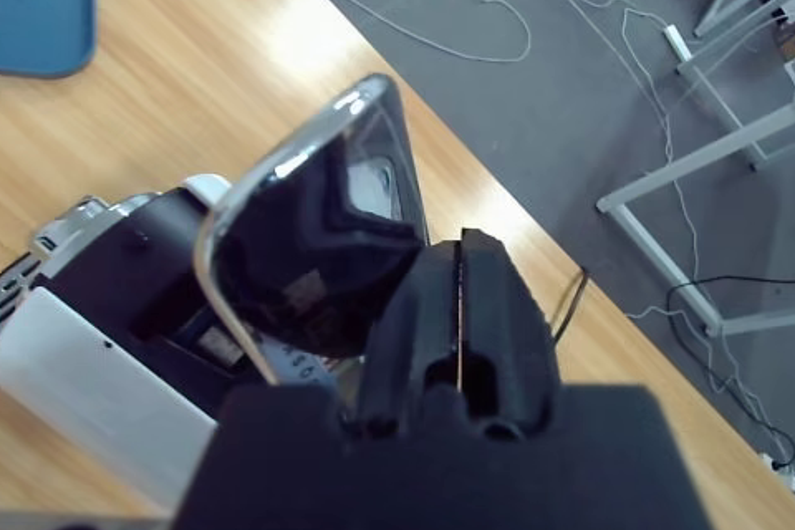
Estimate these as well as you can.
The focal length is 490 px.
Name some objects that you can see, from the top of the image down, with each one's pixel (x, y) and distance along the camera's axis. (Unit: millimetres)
1. white power strip: [673, 33]; 2655 mm
2. white cable: [734, 383]; 1970 mm

